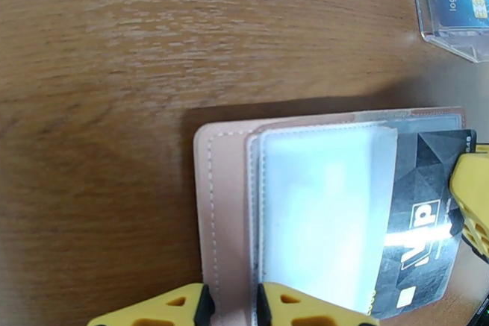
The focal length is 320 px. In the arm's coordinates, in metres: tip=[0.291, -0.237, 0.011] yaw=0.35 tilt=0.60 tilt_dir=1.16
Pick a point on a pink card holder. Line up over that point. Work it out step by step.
Pink card holder: at (223, 199)
Going straight down, the gripper lands at: (245, 288)
Gap right in the picture ≈ -0.008 m
Gap up in the picture ≈ 0.032 m
Picture right, in the arm's axes = (cos(yaw), sin(yaw)) = (cos(0.35), sin(0.35)) = (0.939, 0.343)
Picture up, in the arm's axes = (-sin(yaw), cos(yaw)) = (-0.343, 0.939)
Move = gap right × picture right + gap up × picture up = -0.008 × (0.939, 0.343) + 0.032 × (-0.343, 0.939) = (-0.018, 0.027) m
Goal = tip + move = (0.291, -0.237) + (-0.018, 0.027) = (0.273, -0.210) m
Length of the move = √((-0.018)² + 0.027²) = 0.032 m
Already lined up (within 0.02 m)? 0.032 ≥ 0.02, so no
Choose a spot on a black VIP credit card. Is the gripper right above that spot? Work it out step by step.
Black VIP credit card: at (419, 228)
Going straight down, the gripper lands at: (245, 288)
Gap right in the picture ≈ 0.067 m
Gap up in the picture ≈ 0.012 m
Picture right, in the arm's axes = (cos(yaw), sin(yaw)) = (cos(0.35), sin(0.35)) = (0.939, 0.343)
Picture up, in the arm's axes = (-sin(yaw), cos(yaw)) = (-0.343, 0.939)
Move = gap right × picture right + gap up × picture up = 0.067 × (0.939, 0.343) + 0.012 × (-0.343, 0.939) = (0.059, 0.034) m
Goal = tip + move = (0.291, -0.237) + (0.059, 0.034) = (0.350, -0.203) m
Length of the move = √(0.059² + 0.034²) = 0.068 m
Lined up (within 0.02 m)? 0.068 ≥ 0.02, so no
